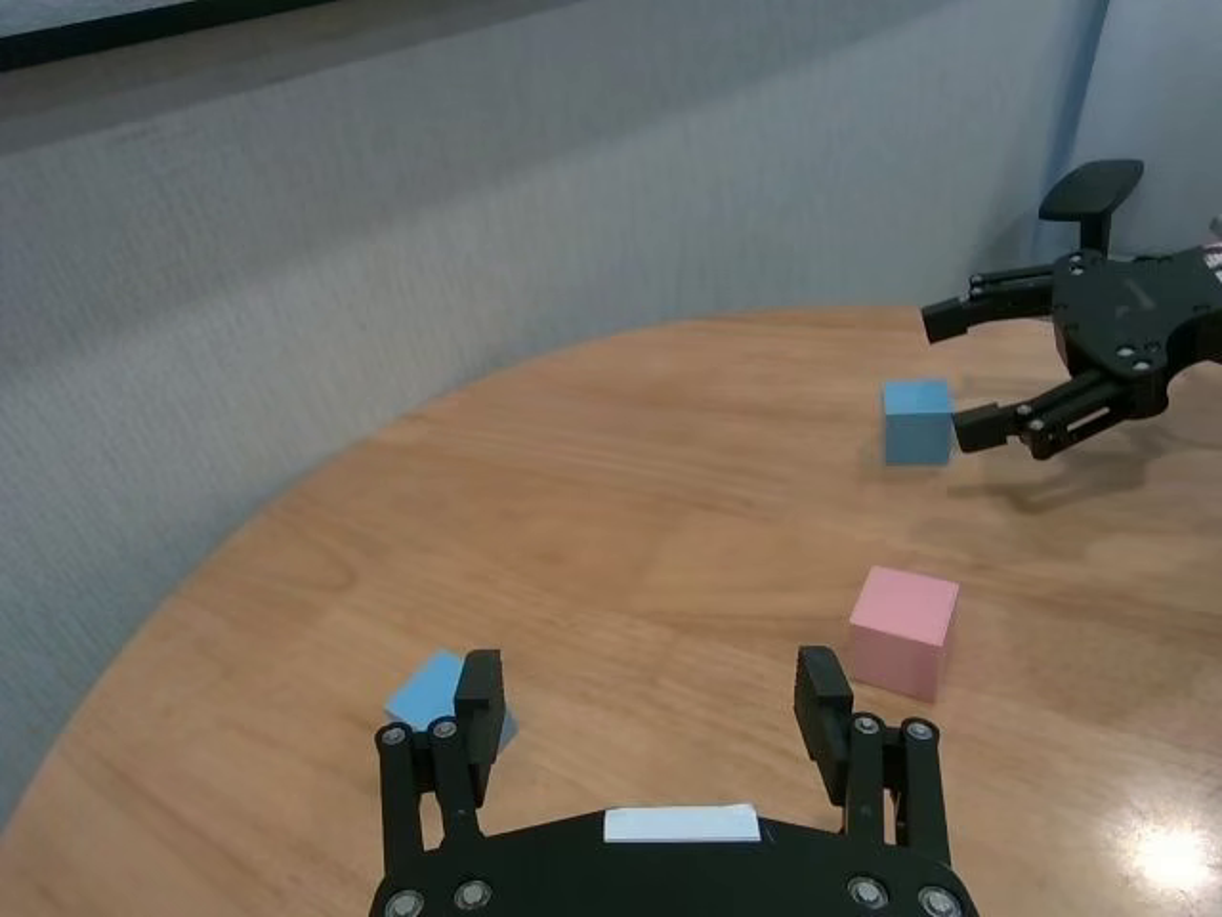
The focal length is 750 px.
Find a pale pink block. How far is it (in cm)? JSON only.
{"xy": [905, 610], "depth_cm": 25.5}
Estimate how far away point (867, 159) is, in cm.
81.2
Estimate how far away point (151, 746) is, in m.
0.310
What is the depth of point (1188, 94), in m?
1.018
